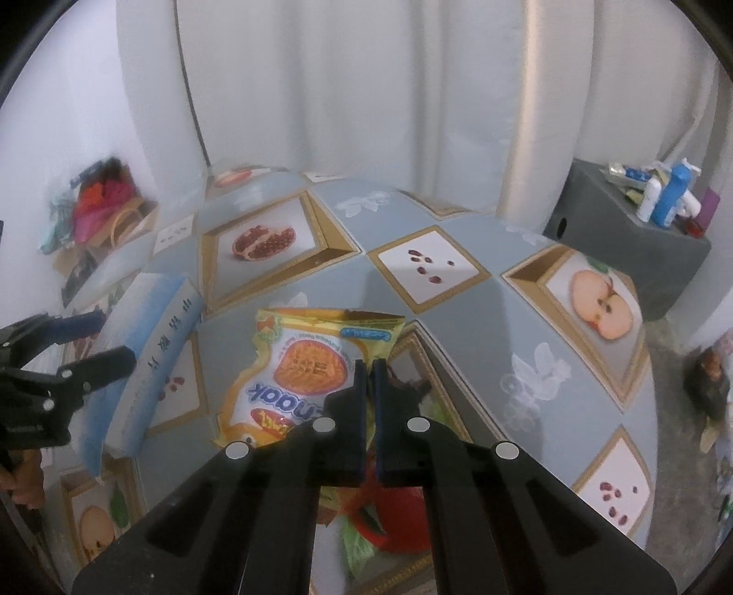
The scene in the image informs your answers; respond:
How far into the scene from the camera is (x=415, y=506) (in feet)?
0.341

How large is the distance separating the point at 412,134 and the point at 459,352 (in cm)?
79.4

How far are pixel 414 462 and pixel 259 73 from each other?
3.430 feet

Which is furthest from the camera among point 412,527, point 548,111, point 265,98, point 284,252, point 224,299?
point 265,98

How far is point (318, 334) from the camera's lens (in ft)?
0.476

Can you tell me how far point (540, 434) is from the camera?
119mm

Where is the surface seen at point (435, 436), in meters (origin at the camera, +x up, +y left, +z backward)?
(-0.038, -0.017, -0.071)

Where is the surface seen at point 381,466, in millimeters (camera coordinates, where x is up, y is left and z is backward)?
(-44, -2, -67)

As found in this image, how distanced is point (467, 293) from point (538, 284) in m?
0.058

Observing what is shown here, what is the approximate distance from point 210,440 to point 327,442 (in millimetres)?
102

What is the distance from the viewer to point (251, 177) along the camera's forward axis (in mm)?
334

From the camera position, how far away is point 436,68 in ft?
1.869

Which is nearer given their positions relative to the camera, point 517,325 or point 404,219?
point 517,325

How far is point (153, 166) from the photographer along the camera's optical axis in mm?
712

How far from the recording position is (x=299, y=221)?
24.8 centimetres

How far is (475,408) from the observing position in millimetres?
134

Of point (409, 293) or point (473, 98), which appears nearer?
point (409, 293)

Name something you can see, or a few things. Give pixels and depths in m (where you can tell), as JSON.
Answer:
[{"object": "yellow Enaak snack packet", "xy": [298, 367], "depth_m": 0.134}, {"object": "grey box", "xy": [628, 247]}, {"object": "carton", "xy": [150, 347], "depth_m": 0.139}]
